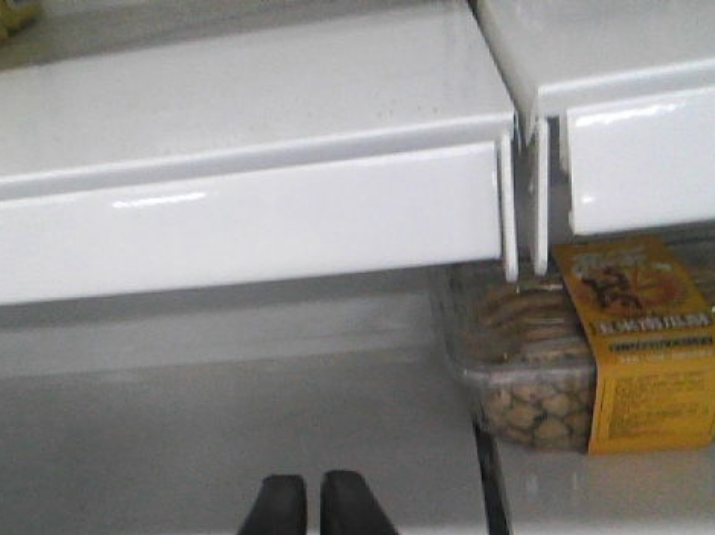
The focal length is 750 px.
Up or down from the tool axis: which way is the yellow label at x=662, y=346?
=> down
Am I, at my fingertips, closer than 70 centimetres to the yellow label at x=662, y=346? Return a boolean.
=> true
